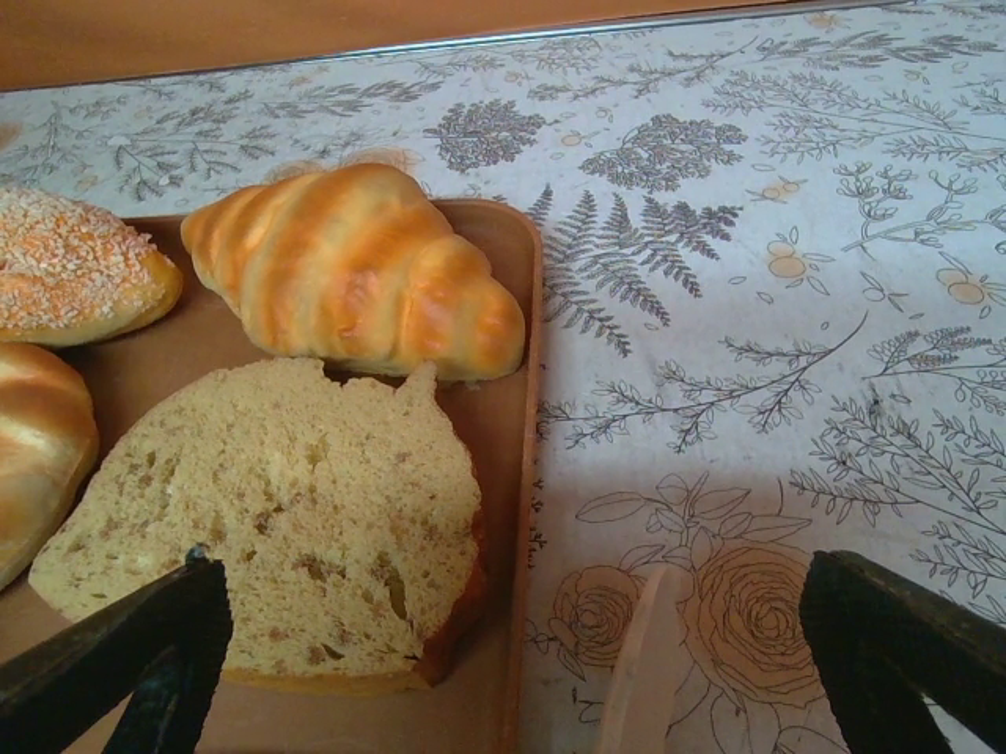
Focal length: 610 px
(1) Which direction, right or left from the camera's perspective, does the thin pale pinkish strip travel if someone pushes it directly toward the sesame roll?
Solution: left
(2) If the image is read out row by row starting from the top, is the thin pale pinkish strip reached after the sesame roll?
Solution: yes
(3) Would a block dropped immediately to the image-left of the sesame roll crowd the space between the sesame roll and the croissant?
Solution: no
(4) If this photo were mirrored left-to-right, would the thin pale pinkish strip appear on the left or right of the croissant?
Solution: left
